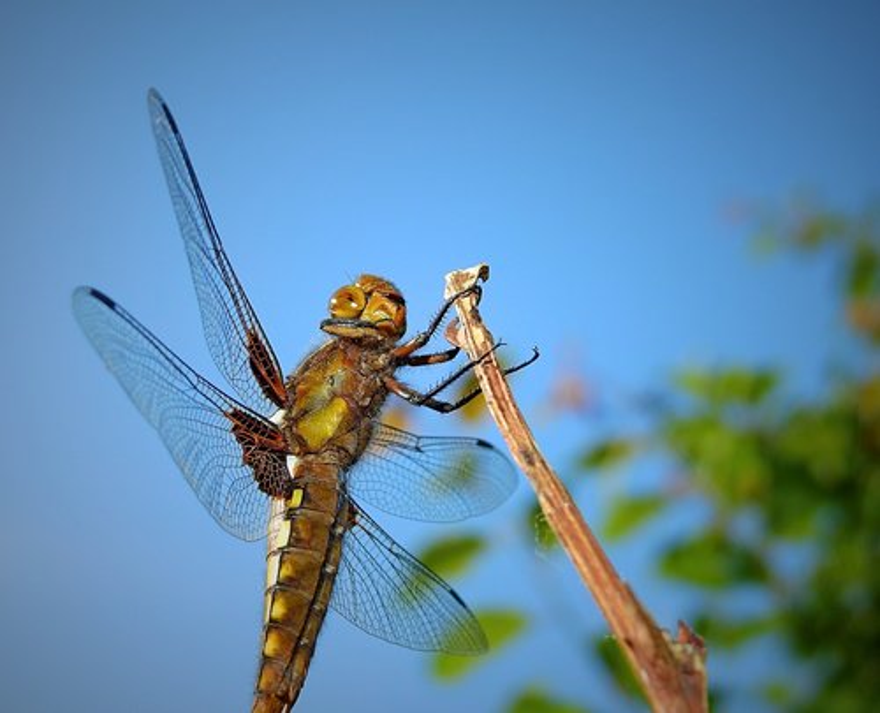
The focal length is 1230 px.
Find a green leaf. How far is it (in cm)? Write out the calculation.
Pixel: (713, 562)
Edges: (660, 558), (766, 567)
Apparent size = sqrt((766 - 660)^2 + (567 - 558)^2) = 106 px
Real size ≈ 2.7 cm
Depth = focal length * real size / apparent size = 1230 * 2.7 / 106 = 31.3 cm
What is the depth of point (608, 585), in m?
0.17
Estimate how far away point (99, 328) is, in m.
0.27
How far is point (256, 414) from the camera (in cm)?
27.6
